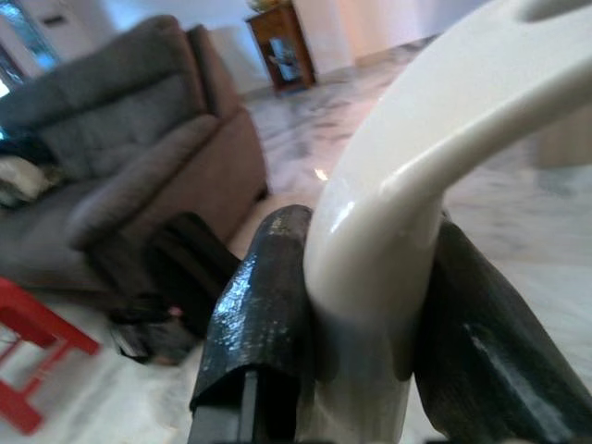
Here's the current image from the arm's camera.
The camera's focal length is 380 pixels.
Question: What is the true 3D distance from the spot at [481, 158] to the spot at [321, 308]? Report lengths in centimetres. Number only.
Answer: 4.9

Question: What is the true 3D distance from the spot at [470, 152] to the spot at [575, 57]? Report lengths in centimetres. Number only.
Answer: 2.3

Question: How far away does the spot at [376, 346] sit from the point where this was shot? Report lengths in centimetres. Number only.
Answer: 6.5

Question: For this image, determine the depth of the spot at [481, 158]. Report lengths in centimetres. Number only.
Answer: 8.1

Question: Depth reading at the spot at [321, 308]? Report lengths in centimetres. Number only.
Answer: 6.3

Question: Quick sanity check: the spot at [358, 388] more than 10cm out from the camera? True or false?
Answer: false

Question: Compute the depth of the spot at [575, 57] in camera coordinates. Report lengths in centimetres. Number only.
Answer: 6.4

